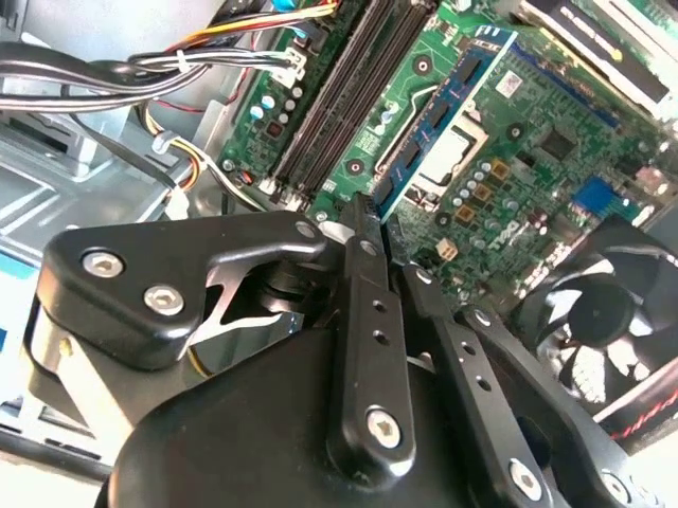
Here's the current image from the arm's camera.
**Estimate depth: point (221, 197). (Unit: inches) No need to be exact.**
roughly 12 inches

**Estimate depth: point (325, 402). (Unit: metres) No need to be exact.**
roughly 0.07 metres

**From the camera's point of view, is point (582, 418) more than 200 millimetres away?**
no

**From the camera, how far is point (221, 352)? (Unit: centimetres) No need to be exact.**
roughly 30 centimetres

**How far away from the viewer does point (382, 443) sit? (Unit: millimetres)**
roughly 63 millimetres

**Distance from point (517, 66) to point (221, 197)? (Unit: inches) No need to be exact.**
roughly 8 inches

